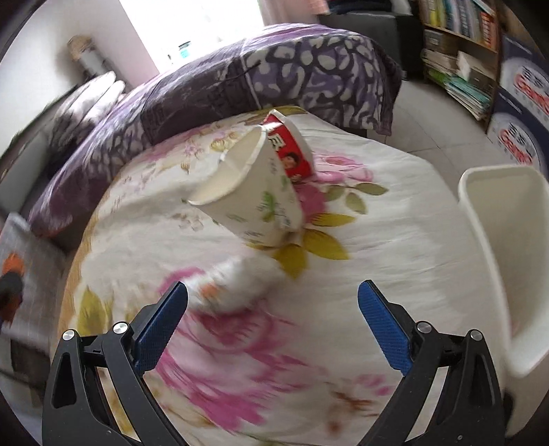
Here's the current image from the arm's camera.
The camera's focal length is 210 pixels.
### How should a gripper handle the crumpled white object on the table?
It should close gently around the object and lift it with light pressure, as it may be soft and easily crushed.

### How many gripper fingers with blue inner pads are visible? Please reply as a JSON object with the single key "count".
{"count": 2}

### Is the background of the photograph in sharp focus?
No, the background appears noticeably blurred.

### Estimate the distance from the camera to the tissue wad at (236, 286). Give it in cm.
It's roughly 14.4 centimeters from the lens.

